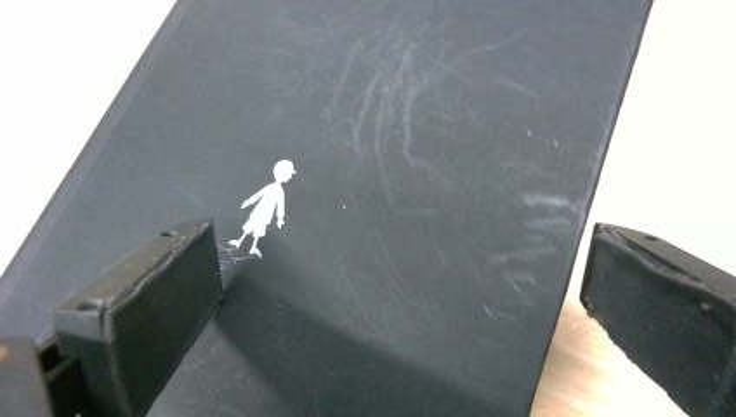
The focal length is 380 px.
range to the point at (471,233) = 3.8 in
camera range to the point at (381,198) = 4.0 in
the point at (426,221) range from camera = 3.9 in
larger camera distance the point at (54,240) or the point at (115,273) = the point at (54,240)
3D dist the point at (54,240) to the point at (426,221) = 4.6 in
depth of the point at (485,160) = 4.0 in
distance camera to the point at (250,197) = 4.3 in
